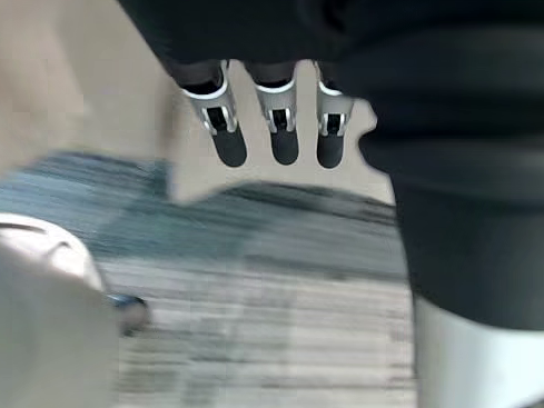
Which one is closer to the lens, the spot at pixel (409,205) or the spot at pixel (384,355), in this image?
the spot at pixel (409,205)
Where along the depth axis is the spot at pixel (540,140), counting from the camera?
1.9 inches
How far into the scene is the spot at pixel (382,136), counting from the camera?
2.5 inches
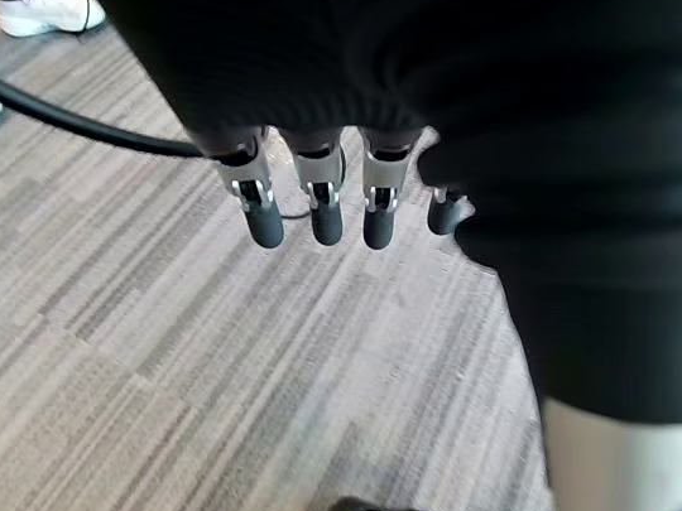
Which one is closer to the lens, the spot at pixel (248,157) or the spot at pixel (446,432), in this image?
the spot at pixel (248,157)
Where along the depth axis is the spot at pixel (580,409), counting from the camera?
3.2 inches
How far into the scene is the spot at pixel (467,379), counting from the camera?
23.1 inches
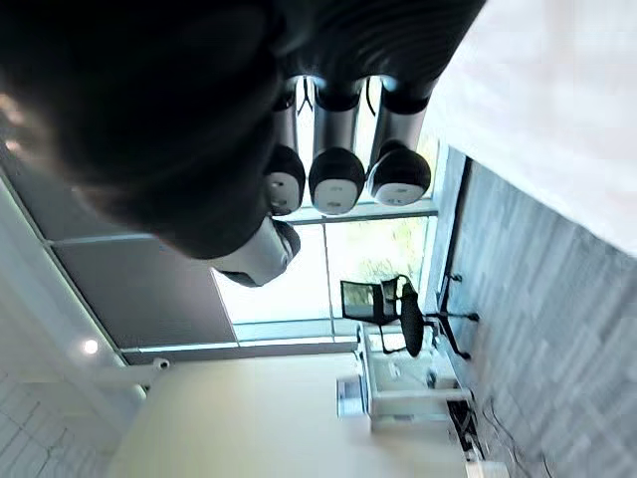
Which one is closer to the lens, the spot at pixel (595,161) or the spot at pixel (523,175), in this image?
the spot at pixel (595,161)
Where along the depth axis is the spot at pixel (234,142), counting from the camera?
2.6 inches
How far into the scene is the spot at pixel (212,232), counting from the camera?
3.2 inches
